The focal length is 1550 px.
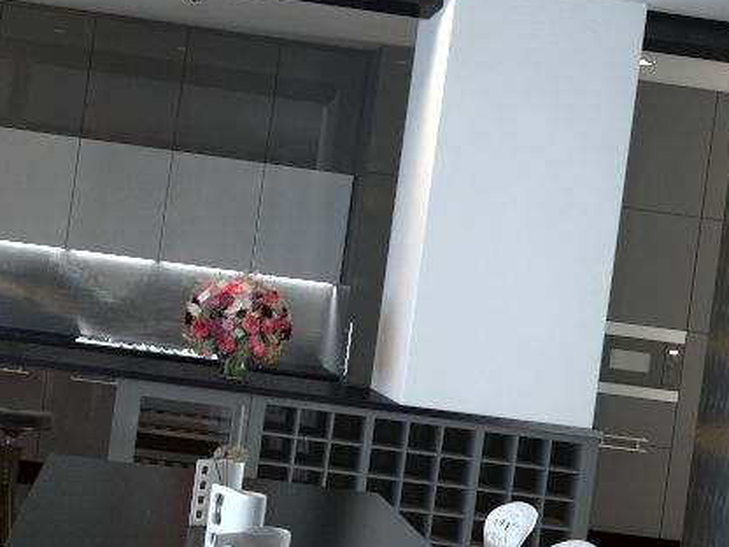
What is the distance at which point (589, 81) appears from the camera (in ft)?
24.8

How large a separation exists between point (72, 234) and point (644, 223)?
3622 mm

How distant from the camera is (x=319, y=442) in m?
7.73

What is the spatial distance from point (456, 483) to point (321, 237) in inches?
112

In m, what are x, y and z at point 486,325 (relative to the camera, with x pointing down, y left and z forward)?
(0.25, -0.58, 7.49)

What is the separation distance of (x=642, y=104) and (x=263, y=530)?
6936mm

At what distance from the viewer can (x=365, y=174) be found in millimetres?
9707

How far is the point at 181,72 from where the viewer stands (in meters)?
9.93

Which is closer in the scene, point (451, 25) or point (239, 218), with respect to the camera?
point (451, 25)

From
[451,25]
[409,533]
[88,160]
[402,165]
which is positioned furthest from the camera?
[88,160]

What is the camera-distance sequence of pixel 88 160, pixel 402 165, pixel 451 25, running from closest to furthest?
pixel 451 25, pixel 402 165, pixel 88 160

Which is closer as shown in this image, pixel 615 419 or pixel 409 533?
pixel 409 533

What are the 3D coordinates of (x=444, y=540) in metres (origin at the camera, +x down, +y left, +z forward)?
(1.29, -0.38, 7.58)

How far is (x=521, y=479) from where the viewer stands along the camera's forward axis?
7874 millimetres

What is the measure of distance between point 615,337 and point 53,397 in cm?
354

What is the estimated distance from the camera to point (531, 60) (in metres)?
7.51

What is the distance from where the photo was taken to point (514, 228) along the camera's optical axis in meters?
7.51

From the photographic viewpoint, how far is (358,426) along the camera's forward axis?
771 centimetres

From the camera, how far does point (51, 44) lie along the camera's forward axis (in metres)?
9.81

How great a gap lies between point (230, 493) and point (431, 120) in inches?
156

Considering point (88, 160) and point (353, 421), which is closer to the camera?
point (353, 421)

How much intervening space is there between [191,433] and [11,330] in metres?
2.84

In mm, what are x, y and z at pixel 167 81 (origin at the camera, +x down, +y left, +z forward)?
(-1233, 1268, 9922)
